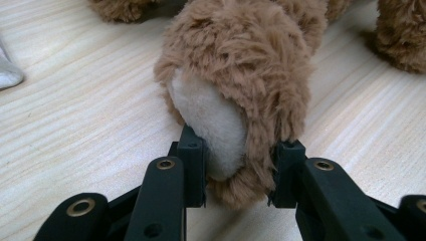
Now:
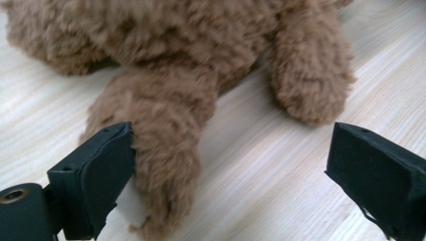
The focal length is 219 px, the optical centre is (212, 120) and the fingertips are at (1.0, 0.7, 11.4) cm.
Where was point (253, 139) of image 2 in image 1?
[352, 90]
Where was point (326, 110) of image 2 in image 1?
out of view
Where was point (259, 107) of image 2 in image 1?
[355, 56]
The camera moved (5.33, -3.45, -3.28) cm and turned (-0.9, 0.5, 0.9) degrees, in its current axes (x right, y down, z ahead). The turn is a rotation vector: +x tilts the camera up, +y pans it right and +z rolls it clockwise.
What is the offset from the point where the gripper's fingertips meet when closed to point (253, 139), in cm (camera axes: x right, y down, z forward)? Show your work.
Same point in image 1: (352, 90)
Lens distortion: small
Corrected for the turn = (352, 90) rotated by (0.9, -0.5, -0.9) degrees = (349, 84)
Disparity in x = 349 - 253 = 96 px
Pixels from centre = 349 - 212 = 137 px
Depth = (focal length * move right - pixels from centre * move ahead) / disparity = (219 * 5.33 - 137 * (-3.28)) / 96 = (1167.27 - (-449.36)) / 96 = 1616.63 / 96 = 16.8 cm
Right of the camera = (x - centre x) * depth / focal length = (253 - 212) * 16.8 / 219 = 3.1 cm
Down from the camera = (y - centre y) * depth / focal length = (139 - 120) * 16.8 / 219 = 1.5 cm
Offset = (right, down, depth) - fingertips = (3.1, 1.5, 16.8) - (1.0, 0.7, 11.4) = (2.1, 0.8, 5.4) cm
Would the fingertips close on that exact spot? no
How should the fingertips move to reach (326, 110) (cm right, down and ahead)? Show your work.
Same point in image 1: out of view, so can't triangulate
Estimated depth ~ 14.9 cm
Right of the camera = (x - centre x) * depth / focal length = (326 - 212) * 14.9 / 219 = 7.8 cm
Down from the camera = (y - centre y) * depth / focal length = (110 - 120) * 14.9 / 219 = -0.7 cm
Offset = (right, down, depth) - fingertips = (7.8, -0.7, 14.9) - (1.0, 0.7, 11.4) = (6.8, -1.4, 3.5) cm
Would the fingertips close on that exact spot? no
